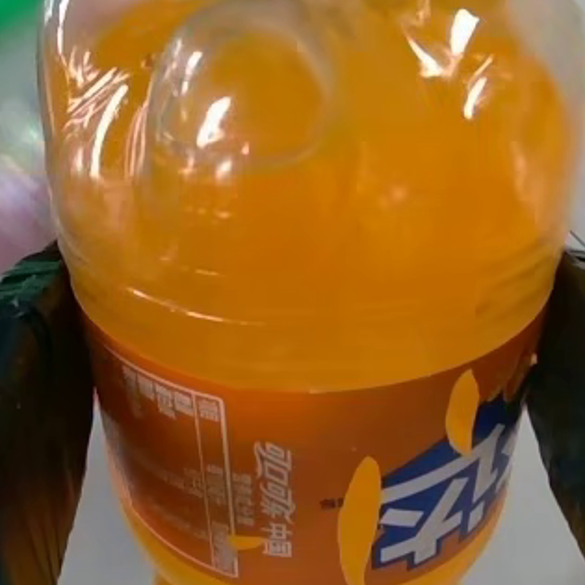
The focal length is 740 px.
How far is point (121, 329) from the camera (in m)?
0.071
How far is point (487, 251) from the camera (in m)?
0.067
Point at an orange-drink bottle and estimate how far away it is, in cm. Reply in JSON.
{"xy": [314, 155], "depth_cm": 6.3}
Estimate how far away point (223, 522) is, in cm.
7.6
